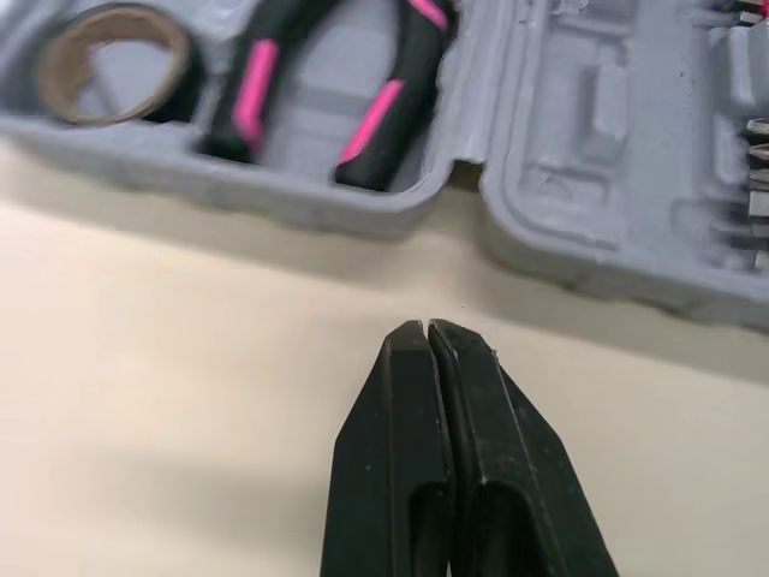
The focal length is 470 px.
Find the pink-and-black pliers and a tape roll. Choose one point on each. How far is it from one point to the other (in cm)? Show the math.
Pink-and-black pliers: at (281, 24), depth: about 12.2 cm
Tape roll: at (65, 69), depth: about 12.3 cm
Offset across the image: about 5.9 cm
Depth offset = 12.3 - 12.2 = 0.1 cm
Straight-line distance = sqrt(offset across the image^2 + depth offset^2) = sqrt(5.9^2 + 0.1^2) = 5.9 cm
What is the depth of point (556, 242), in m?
0.099
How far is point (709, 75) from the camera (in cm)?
13.1
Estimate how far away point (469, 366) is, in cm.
7.3
